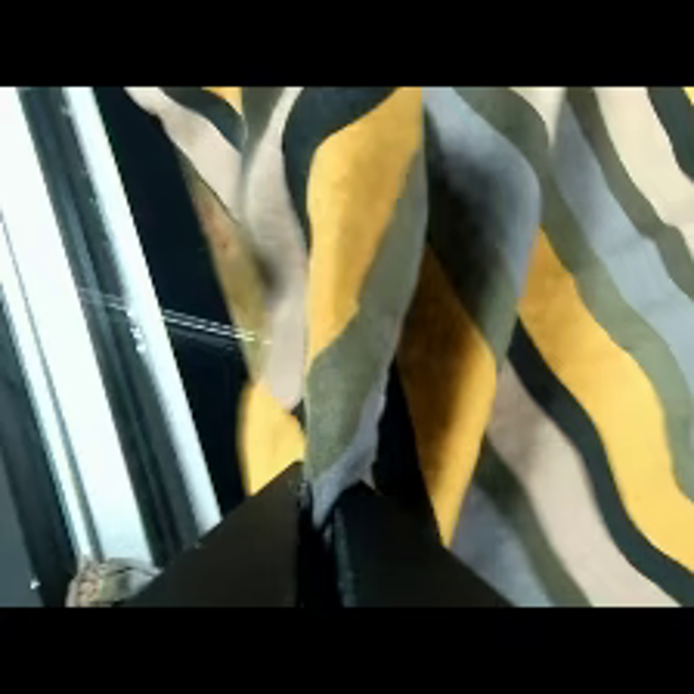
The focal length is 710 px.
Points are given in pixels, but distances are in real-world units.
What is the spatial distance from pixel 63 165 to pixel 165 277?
8.8 centimetres

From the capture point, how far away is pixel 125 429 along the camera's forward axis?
0.39m

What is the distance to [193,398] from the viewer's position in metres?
0.37

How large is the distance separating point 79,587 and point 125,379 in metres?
0.11

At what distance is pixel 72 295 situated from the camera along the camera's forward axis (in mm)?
392

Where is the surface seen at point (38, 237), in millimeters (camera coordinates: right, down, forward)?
(-146, -83, 396)

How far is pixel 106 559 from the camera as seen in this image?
387 millimetres

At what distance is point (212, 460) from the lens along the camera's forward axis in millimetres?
371

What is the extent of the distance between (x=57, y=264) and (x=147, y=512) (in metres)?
0.15

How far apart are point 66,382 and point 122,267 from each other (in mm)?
71

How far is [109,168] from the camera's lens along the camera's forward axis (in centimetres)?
38.5

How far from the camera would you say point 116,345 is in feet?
1.27

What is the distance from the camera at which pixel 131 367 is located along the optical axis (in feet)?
1.26

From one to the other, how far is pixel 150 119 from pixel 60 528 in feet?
0.73

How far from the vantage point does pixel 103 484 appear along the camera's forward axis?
0.39 m

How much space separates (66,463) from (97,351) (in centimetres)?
6.5

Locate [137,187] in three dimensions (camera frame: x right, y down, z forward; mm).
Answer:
(-88, -106, 381)

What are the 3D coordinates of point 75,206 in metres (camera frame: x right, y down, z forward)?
(-0.124, -0.099, 0.390)
